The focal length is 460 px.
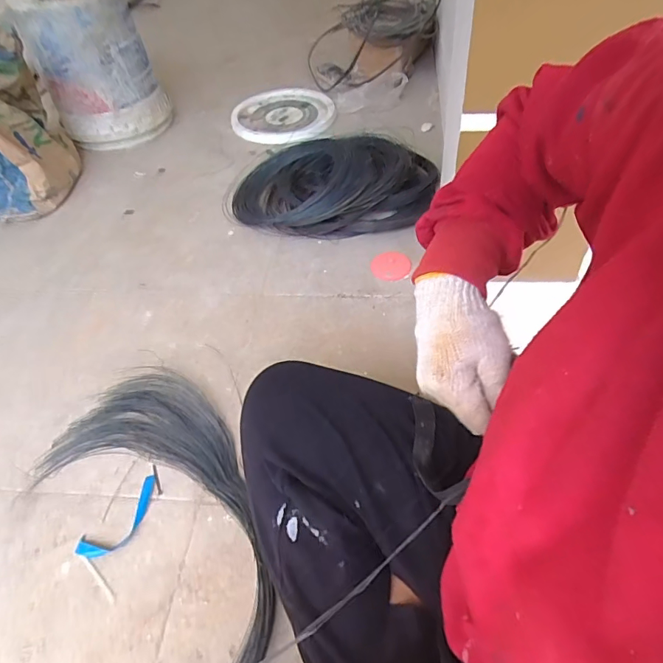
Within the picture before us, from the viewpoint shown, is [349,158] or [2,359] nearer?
[2,359]

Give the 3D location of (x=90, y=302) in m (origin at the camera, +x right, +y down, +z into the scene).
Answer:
(-0.431, -0.055, 0.861)

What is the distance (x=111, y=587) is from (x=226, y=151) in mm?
948

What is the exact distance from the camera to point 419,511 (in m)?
0.453

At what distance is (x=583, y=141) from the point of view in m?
0.283

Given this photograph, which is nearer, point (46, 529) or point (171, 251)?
point (46, 529)

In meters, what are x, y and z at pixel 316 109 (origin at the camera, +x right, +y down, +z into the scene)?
(-0.042, -0.628, 1.273)

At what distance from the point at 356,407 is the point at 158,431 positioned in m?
0.365

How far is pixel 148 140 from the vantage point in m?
1.211

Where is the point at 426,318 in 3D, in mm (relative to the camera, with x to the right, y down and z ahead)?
(75, -11, 357)

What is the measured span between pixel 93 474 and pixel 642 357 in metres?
0.706

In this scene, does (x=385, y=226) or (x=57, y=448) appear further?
(x=385, y=226)

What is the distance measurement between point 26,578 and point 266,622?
31.1cm

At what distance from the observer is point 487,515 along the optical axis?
0.949 feet

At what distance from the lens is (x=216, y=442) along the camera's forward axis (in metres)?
0.693

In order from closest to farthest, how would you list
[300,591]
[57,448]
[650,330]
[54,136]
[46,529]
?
1. [650,330]
2. [300,591]
3. [46,529]
4. [57,448]
5. [54,136]

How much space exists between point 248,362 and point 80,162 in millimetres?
724

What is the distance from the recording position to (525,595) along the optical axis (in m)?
0.253

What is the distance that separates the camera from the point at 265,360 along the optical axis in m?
0.782

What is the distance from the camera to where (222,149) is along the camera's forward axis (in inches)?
46.04

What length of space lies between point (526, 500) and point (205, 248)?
0.830 m

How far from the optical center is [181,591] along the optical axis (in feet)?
1.930

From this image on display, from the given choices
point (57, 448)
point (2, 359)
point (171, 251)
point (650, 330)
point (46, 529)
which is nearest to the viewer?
point (650, 330)
